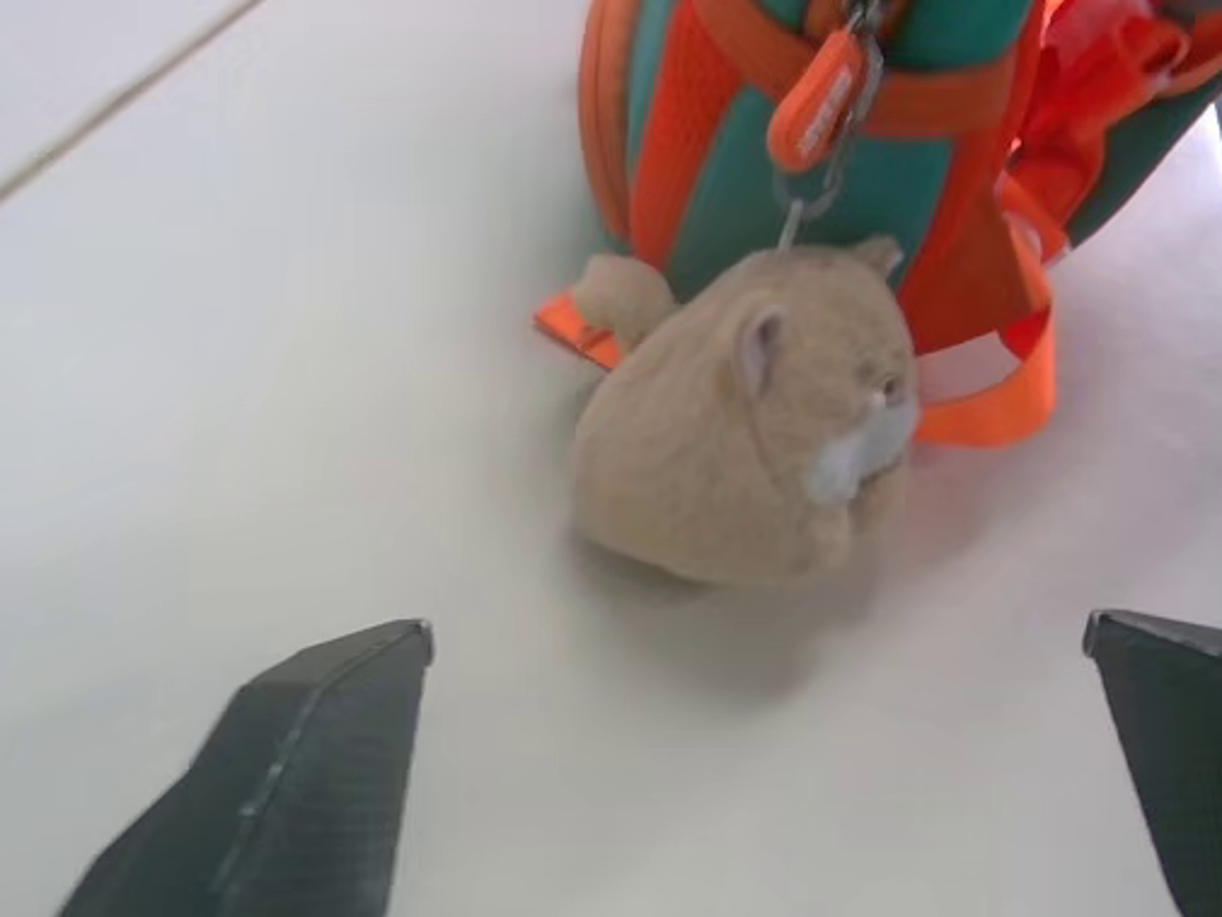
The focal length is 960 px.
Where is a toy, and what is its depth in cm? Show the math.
Location: (751, 443)
Edges: (578, 429), (916, 405)
Apparent size = √((916 - 578)² + (429 - 405)²) = 339 px
Real size ≈ 6.9 cm
Distance from the camera = focal length · real size / apparent size = 960 · 6.9 / 339 = 19.5 cm
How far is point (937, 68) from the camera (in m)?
0.172
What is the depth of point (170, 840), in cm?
6.0
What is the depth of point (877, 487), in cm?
20.7
